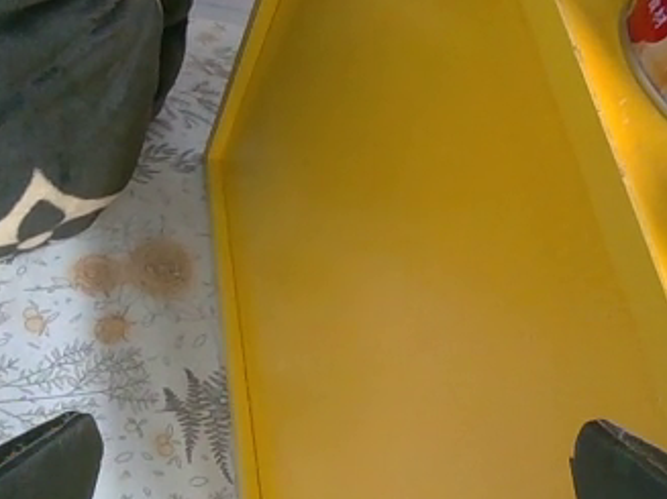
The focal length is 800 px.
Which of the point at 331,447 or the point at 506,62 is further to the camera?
the point at 331,447

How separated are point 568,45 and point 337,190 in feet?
0.577

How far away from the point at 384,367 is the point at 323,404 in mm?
70

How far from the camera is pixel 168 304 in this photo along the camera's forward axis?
51.3cm

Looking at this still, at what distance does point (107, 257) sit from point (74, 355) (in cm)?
7.2

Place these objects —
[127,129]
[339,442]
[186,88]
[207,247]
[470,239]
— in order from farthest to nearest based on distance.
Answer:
[186,88], [207,247], [127,129], [339,442], [470,239]

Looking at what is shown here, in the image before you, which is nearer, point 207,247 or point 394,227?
point 394,227

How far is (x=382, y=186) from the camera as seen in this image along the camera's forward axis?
0.319m

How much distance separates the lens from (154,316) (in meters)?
0.504

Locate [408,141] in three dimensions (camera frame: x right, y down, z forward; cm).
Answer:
(2.8, -3.9, 30.0)

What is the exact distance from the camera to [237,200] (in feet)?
1.747

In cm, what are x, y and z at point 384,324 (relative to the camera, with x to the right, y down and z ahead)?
(2.0, 2.9, 30.5)

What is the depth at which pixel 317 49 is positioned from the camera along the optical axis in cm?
41.0

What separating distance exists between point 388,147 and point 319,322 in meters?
0.099

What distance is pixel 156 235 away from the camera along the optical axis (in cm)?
53.7

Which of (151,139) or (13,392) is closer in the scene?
(13,392)

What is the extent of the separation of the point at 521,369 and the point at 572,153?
6.0 centimetres

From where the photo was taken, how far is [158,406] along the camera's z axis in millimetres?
474

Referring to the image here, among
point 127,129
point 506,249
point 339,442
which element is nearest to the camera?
point 506,249

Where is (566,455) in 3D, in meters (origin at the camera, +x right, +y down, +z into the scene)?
(0.059, 0.052, 0.197)

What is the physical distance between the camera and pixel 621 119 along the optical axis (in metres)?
0.192

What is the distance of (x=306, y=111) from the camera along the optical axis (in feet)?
1.375

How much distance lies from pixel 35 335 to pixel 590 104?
14.86 inches
